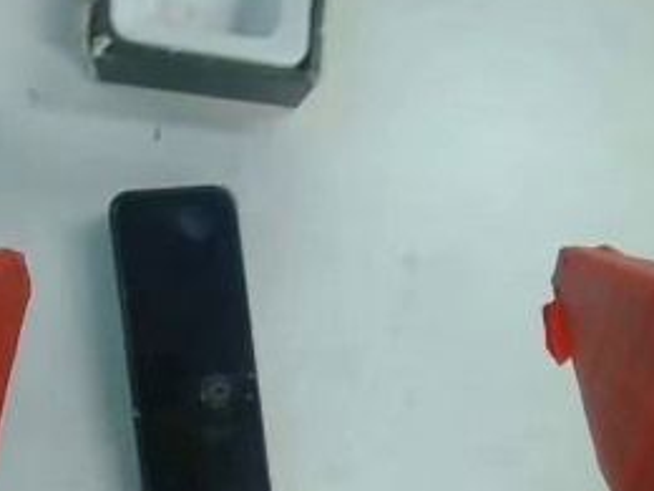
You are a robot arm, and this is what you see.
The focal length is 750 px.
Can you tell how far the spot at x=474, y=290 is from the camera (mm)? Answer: 197
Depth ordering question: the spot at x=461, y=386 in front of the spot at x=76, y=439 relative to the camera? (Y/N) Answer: N.
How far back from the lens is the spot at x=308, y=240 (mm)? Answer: 185
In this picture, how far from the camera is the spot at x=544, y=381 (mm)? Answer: 201
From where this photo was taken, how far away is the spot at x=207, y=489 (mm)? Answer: 152
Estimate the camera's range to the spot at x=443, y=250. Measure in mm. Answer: 196
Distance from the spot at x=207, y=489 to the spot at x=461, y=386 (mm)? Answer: 74
